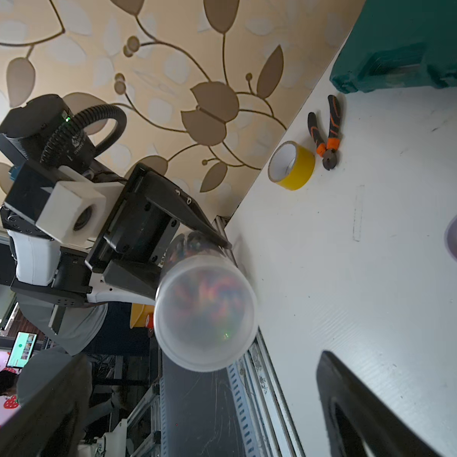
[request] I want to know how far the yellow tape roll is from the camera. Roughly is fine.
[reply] Looks like 21 inches.
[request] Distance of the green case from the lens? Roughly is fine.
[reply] 12 inches.
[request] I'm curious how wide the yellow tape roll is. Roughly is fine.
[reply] Maybe 4 inches.
